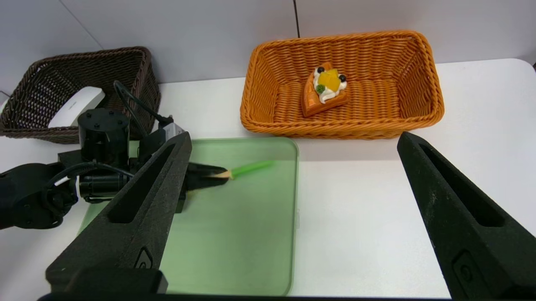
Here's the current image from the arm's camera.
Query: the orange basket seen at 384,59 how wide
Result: around 18.2 centimeters
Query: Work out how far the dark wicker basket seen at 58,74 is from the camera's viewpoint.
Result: around 61.0 centimeters
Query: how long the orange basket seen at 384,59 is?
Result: around 29.5 centimeters
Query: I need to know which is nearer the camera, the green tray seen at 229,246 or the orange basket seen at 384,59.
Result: the green tray
